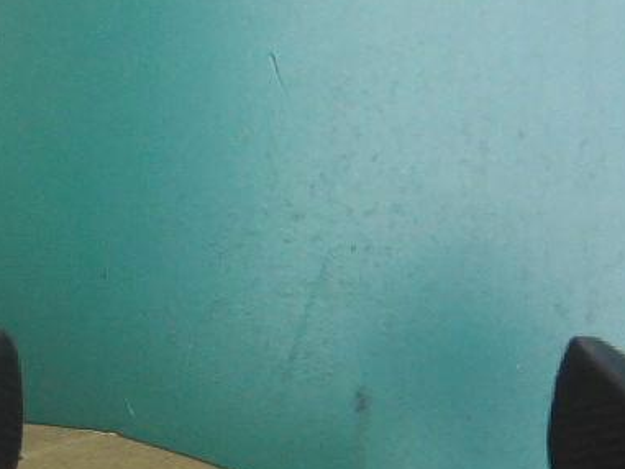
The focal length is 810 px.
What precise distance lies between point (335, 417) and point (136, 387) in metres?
0.08

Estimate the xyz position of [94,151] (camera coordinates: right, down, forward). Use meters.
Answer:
(-0.096, -0.036, 0.350)

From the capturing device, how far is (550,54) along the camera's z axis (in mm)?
322

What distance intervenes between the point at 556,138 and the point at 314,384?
0.443 ft

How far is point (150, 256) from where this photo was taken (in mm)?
341

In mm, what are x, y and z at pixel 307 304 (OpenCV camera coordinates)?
(-2, 28, 328)

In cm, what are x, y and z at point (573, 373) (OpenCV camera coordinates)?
(3.6, 1.9, 11.8)

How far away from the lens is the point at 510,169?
32.0 centimetres

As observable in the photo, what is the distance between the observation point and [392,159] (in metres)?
0.33

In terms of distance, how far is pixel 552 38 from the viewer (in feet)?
1.06

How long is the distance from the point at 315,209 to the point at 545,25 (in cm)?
11.7

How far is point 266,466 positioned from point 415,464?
58 mm

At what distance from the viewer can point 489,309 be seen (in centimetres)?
31.7

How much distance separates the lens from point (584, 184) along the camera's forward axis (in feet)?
1.03

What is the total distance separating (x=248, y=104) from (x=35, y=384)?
5.87 inches

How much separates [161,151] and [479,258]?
0.14 metres

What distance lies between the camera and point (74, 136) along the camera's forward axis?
13.89 inches

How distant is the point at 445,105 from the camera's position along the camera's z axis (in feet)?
1.07
